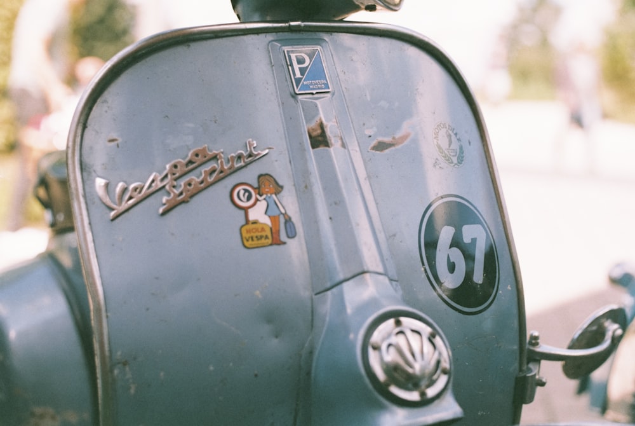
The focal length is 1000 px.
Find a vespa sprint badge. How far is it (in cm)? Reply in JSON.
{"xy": [176, 173], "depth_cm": 94.0}
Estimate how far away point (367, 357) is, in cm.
87.0
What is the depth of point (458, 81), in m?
1.084
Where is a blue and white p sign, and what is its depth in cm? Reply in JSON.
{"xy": [307, 69], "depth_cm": 100.4}
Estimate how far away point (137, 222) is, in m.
0.923
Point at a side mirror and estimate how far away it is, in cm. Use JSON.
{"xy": [578, 348], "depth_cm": 106.5}
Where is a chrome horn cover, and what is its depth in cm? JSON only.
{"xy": [407, 360], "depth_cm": 85.8}
